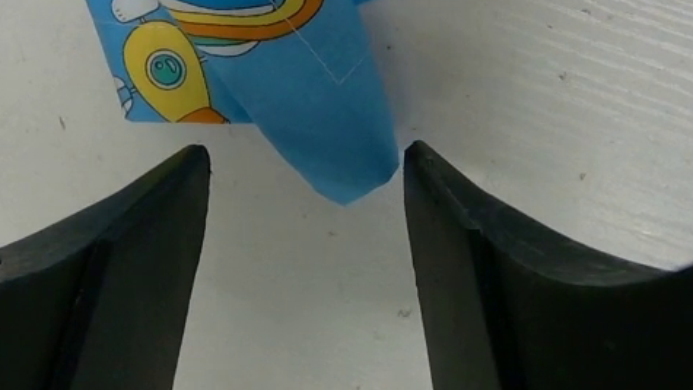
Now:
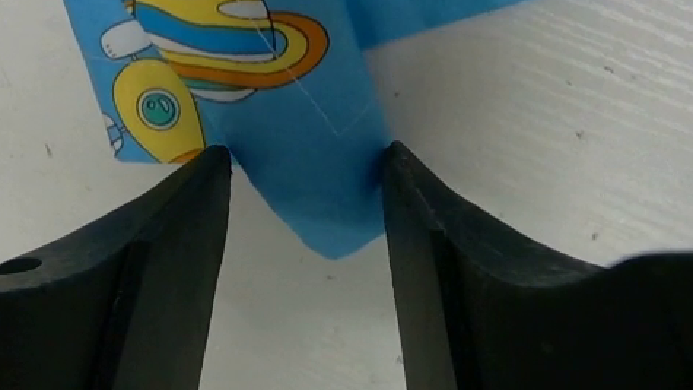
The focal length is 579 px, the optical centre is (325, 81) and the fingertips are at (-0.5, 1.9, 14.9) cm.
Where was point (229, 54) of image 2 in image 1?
[232, 10]
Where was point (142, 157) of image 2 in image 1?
[151, 116]
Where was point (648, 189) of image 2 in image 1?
[630, 124]
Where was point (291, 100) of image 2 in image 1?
[291, 50]
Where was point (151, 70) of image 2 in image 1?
[158, 32]
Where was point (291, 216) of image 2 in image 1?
[298, 162]
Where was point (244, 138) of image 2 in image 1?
[249, 89]
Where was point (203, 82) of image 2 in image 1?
[209, 38]
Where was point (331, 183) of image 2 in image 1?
[335, 129]
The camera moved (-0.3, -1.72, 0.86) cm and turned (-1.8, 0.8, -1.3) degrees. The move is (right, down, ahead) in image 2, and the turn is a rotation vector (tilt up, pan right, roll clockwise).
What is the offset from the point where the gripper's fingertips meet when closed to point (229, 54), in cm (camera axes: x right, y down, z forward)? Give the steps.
Match in image 1: (232, 10)
Lens distortion: small
Without the rotation = (232, 10) rotated by (1.8, -0.8, 1.3) degrees = (225, -11)
Parallax in y = -11 - 54 = -65 px
Pixels from centre = -11 - 81 = -92 px
Depth = (focal length × move down - pixels from centre × move ahead) / parallax = (579 × (-1.72) - (-92) × 0.86) / (-65) = (-995.88 - (-79.12)) / (-65) = -916.76 / (-65) = 14.1 cm
Right of the camera = (x - centre x) × depth / focal length = (229 - 325) × 14.1 / 579 = -2.3 cm
Down from the camera = (y - centre y) × depth / focal length = (54 - 81) × 14.1 / 579 = -0.7 cm
From the fingertips = (right, down, depth) - fingertips = (-2.3, -0.7, 14.1) - (-0.5, 1.9, 14.9) = (-1.8, -2.6, -0.8) cm
Is that point where the fingertips would close? no
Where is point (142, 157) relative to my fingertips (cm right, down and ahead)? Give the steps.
Match in image 1: (151, 116)
Lens distortion: small
Without the rotation = (151, 116) rotated by (1.8, -0.8, 1.3) degrees = (142, 94)
Parallax in y = 94 - 157 = -63 px
Pixels from centre = 94 - 81 = 13 px
Depth = (focal length × move down - pixels from centre × move ahead) / parallax = (579 × (-1.72) - 13 × 0.86) / (-63) = (-995.88 - 11.18) / (-63) = -1007.06 / (-63) = 16.0 cm
Right of the camera = (x - centre x) × depth / focal length = (142 - 325) × 16.0 / 579 = -5.1 cm
Down from the camera = (y - centre y) × depth / focal length = (157 - 81) × 16.0 / 579 = 2.1 cm
From the fingertips = (right, down, depth) - fingertips = (-5.1, 2.1, 16.0) - (-0.5, 1.9, 14.9) = (-4.6, 0.2, 1.1) cm
Is that point where the fingertips would close? maybe
